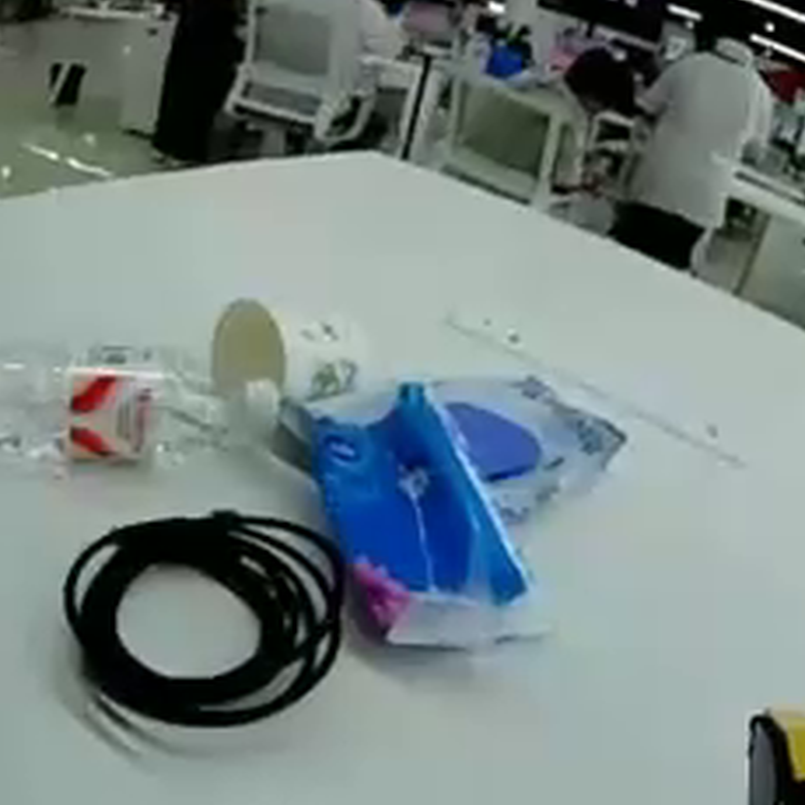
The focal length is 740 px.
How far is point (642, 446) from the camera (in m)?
0.537
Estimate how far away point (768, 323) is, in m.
0.978
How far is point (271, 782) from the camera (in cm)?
24.2
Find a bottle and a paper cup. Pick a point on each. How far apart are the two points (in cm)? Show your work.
Bottle: at (50, 404), depth ~ 35.4 cm
Paper cup: at (292, 351), depth ~ 41.9 cm
Difference across the image ~ 12.3 cm
Depth difference = 41.9 - 35.4 = 6.5 cm
Straight-line distance = sqrt(difference across the image**2 + depth difference**2) = sqrt(12.3**2 + 6.5**2) = 13.9 cm
